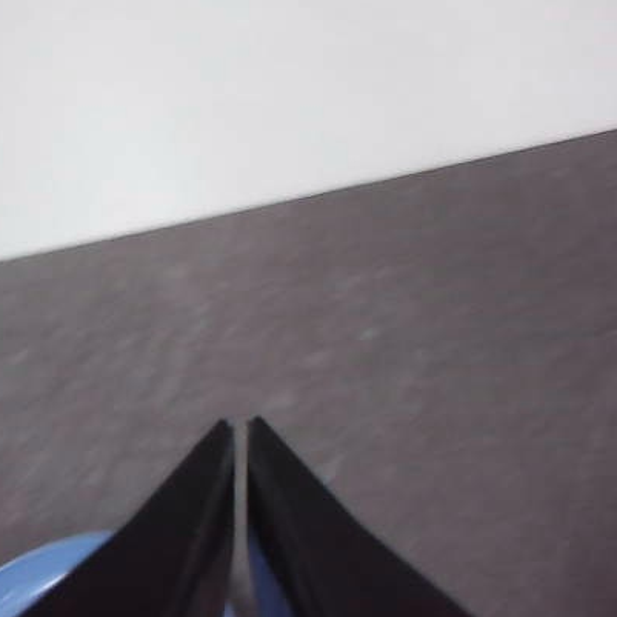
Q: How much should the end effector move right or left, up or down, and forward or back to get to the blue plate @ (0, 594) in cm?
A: Left by 13.5 cm, down by 24.0 cm, forward by 20.0 cm
